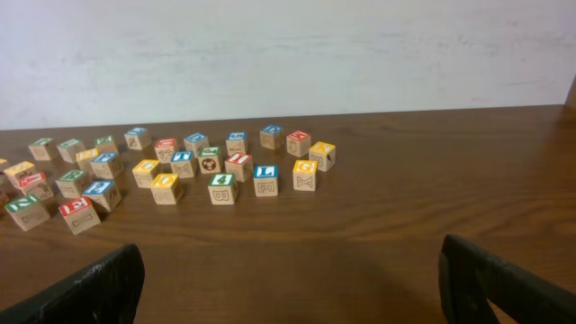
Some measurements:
Q: Could you check whether the gripper is right or left of the yellow block @ 304,166 in this image?
[A] right
[B] left
A: [B]
Q: The yellow block @ 304,166 stays put; if you carried the pale block @ 147,170 there, would you move it right or left across the image?
[A] right
[B] left
A: [A]
Q: In the photo, do the fingertips sit to the right or to the left of the cube @ 222,185?
[A] right
[B] left
A: [A]
